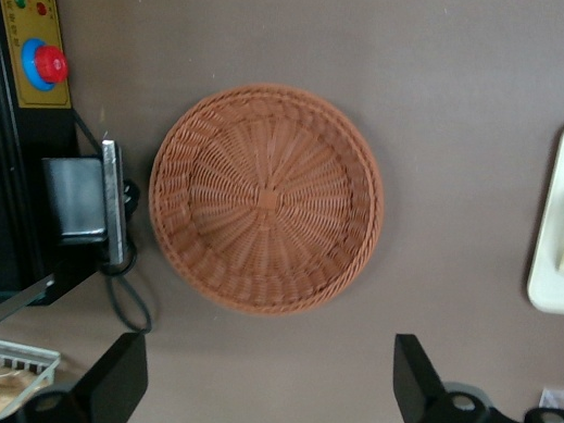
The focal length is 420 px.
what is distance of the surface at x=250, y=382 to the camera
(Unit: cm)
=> 65.0 centimeters
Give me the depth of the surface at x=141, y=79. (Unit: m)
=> 0.556 meters
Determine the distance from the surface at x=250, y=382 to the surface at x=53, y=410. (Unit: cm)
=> 58.5 centimeters
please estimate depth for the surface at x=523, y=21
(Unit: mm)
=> 491 millimeters
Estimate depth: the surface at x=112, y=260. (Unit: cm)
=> 52.7 centimeters
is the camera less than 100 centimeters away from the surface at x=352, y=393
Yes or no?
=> yes
